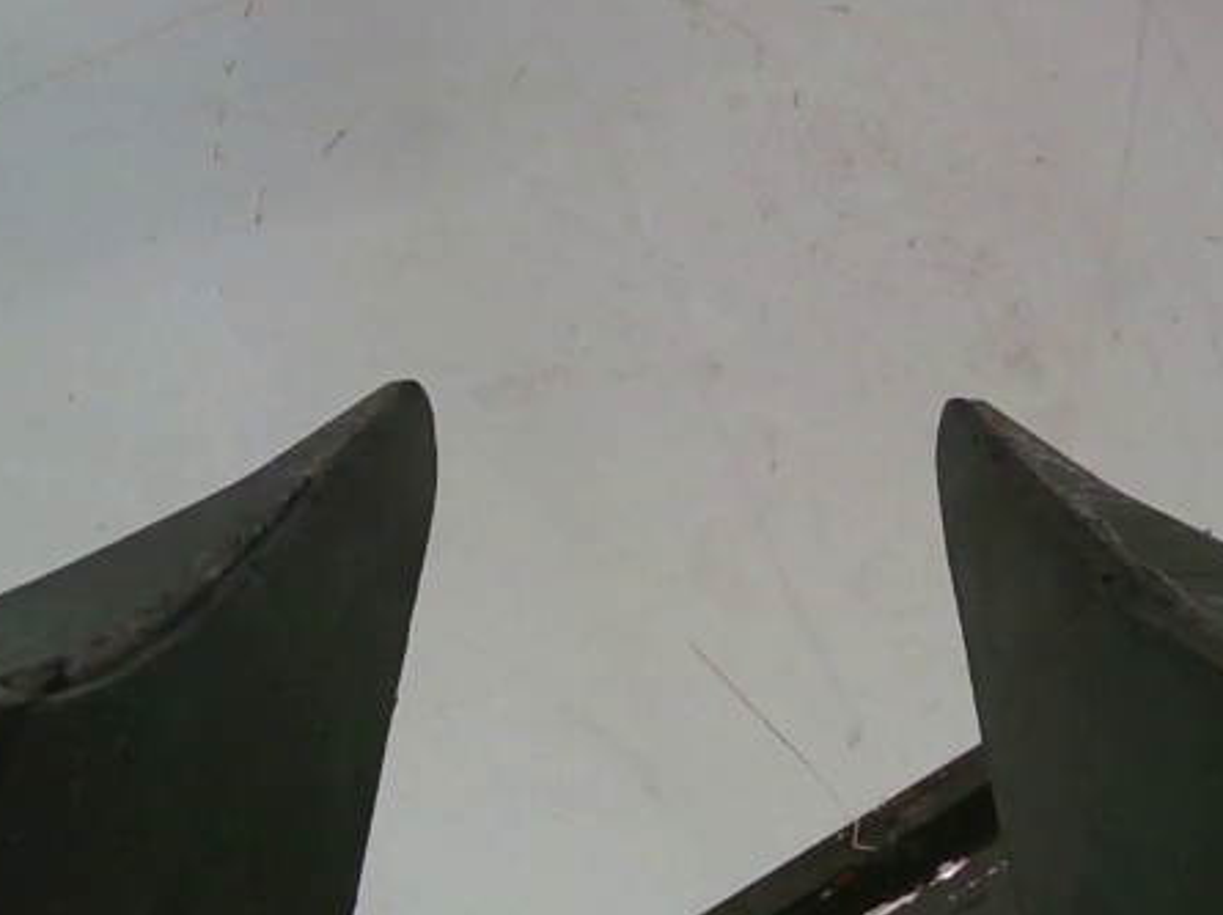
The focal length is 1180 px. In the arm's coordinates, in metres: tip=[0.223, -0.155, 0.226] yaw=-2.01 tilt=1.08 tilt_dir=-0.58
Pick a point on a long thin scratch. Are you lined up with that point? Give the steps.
Long thin scratch: pixel (15, 94)
Going straight down, the gripper lands at: (498, 466)
Gap right in the image ≈ -0.142 m
Gap up in the image ≈ 0.105 m
Image right, in the arm's axes = (cos(yaw), sin(yaw)) = (cos(-2.01), sin(-2.01)) = (-0.425, -0.905)
Image up, in the arm's axes = (-sin(yaw), cos(yaw)) = (0.905, -0.425)
Move = gap right × image right + gap up × image up = -0.142 × (-0.425, -0.905) + 0.105 × (0.905, -0.425) = (0.155, 0.084) m
New position = tip + move = (0.223, -0.155) + (0.155, 0.084) = (0.378, -0.071) m
Length of the move = √(0.155² + 0.084²) = 0.176 m
Lined up (within 0.02 m)? 0.176 ≥ 0.02, so no
